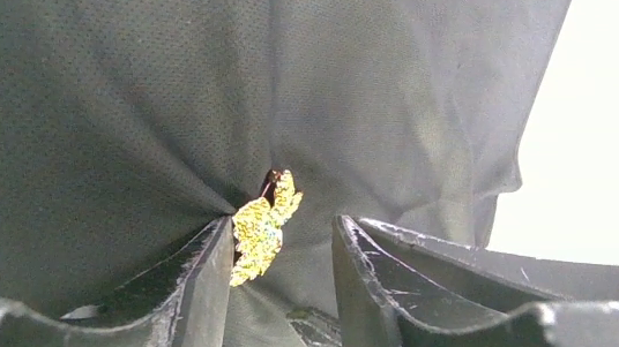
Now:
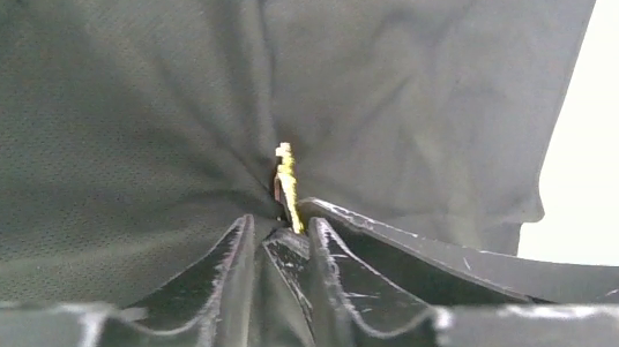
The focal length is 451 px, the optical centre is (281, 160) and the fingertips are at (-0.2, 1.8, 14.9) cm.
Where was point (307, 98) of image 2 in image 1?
[311, 110]
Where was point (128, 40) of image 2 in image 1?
[95, 64]
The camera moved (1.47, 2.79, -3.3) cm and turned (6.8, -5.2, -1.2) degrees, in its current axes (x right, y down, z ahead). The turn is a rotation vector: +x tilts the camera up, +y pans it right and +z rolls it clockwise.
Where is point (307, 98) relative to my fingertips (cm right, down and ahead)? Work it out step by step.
Same point in image 1: (311, 110)
Lens distortion: small
Without the rotation = (311, 110) rotated by (-6.8, 5.2, 1.2) degrees = (353, 165)
Disparity in y = 165 − 98 = 67 px
Pixels from centre = 165 − 160 = 5 px
Depth = (focal length × move down − pixels from centre × move ahead) ÷ disparity = (451 × 2.79 − 5 × (-3.3)) ÷ 67 = (1258.29 − (-16.5)) ÷ 67 = 1274.79 ÷ 67 = 19.0 cm
Right of the camera = (x − centre x) × depth ÷ focal length = (307 − 281) × 19.0 ÷ 451 = 1.1 cm
Down from the camera = (y − centre y) × depth ÷ focal length = (98 − 160) × 19.0 ÷ 451 = -2.6 cm
Offset = (right, down, depth) − fingertips = (1.1, -2.6, 19.0) − (-0.2, 1.8, 14.9) = (1.3, -4.4, 4.1) cm
Between the fingers? no
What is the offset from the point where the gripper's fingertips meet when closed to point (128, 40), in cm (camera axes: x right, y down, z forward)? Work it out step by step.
Same point in image 1: (95, 64)
Lens distortion: small
Without the rotation = (95, 64) rotated by (-6.8, 5.2, 1.2) degrees = (146, 118)
Disparity in y = 118 − 40 = 78 px
Pixels from centre = 118 − 160 = -42 px
Depth = (focal length × move down − pixels from centre × move ahead) ÷ disparity = (451 × 2.79 − (-42) × (-3.3)) ÷ 78 = (1258.29 − 138.6) ÷ 78 = 1119.69 ÷ 78 = 14.4 cm
Right of the camera = (x − centre x) × depth ÷ focal length = (128 − 281) × 14.4 ÷ 451 = -4.9 cm
Down from the camera = (y − centre y) × depth ÷ focal length = (40 − 160) × 14.4 ÷ 451 = -3.8 cm
Offset = (right, down, depth) − fingertips = (-4.9, -3.8, 14.4) − (-0.2, 1.8, 14.9) = (-4.7, -5.6, -0.5) cm
Between the fingers? no
